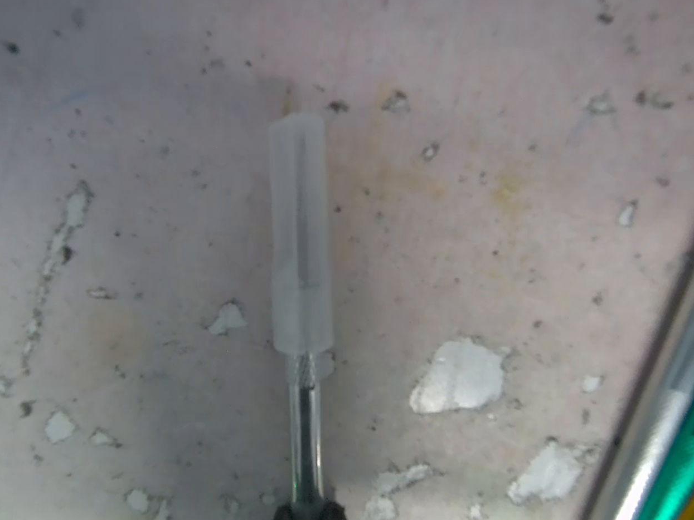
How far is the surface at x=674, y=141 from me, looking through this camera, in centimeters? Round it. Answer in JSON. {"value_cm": 8}
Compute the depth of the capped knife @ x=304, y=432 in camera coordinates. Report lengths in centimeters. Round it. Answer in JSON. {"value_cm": 8}
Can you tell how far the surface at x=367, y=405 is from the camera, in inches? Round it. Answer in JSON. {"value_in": 3}
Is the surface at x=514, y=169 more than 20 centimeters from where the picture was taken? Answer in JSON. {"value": false}
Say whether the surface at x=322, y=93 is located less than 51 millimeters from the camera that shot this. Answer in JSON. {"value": false}
